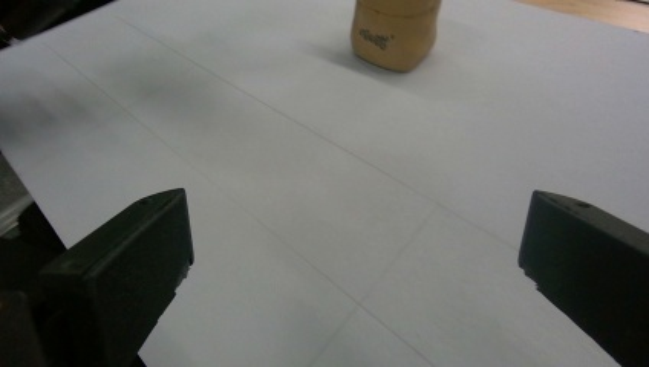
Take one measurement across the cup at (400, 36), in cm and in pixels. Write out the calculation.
Actual span ≈ 8.0 cm
Opposite edges: (351, 36), (435, 36)
Span in the image = 435 − 351 = 84 px
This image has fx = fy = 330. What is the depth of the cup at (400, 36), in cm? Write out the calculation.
Depth = focal length × actual span / span in the image = 330 × 8.0 / 84 = 31.4 cm
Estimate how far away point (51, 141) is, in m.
0.323
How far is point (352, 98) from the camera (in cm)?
31.7
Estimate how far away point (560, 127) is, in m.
0.271
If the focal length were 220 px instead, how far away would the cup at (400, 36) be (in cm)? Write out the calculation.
Depth = focal length × actual span / span in the image = 220 × 8.0 / 84 = 21.0 cm
